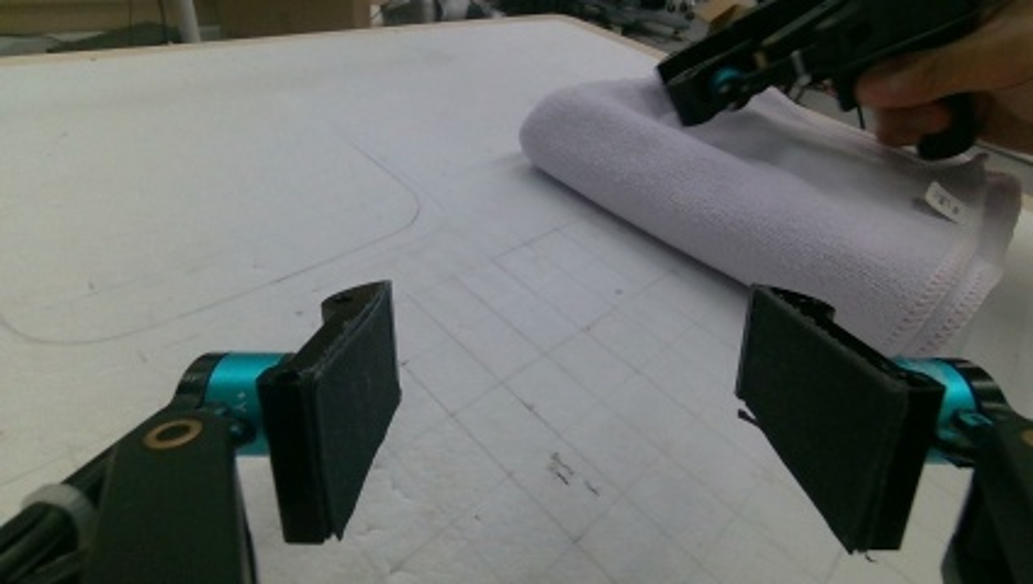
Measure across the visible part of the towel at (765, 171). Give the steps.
Physical span ≈ 18.1 cm
Edges: (587, 83), (992, 285)
Apparent span = √((992 − 587)² + (285 − 83)²) = 453 px
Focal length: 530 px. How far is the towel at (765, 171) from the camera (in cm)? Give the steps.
Depth = focal length × physical span ÷ apparent span = 530 × 18.1 ÷ 453 = 21.2 cm
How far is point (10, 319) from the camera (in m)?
0.15
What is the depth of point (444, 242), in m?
0.21
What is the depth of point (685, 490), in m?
0.14
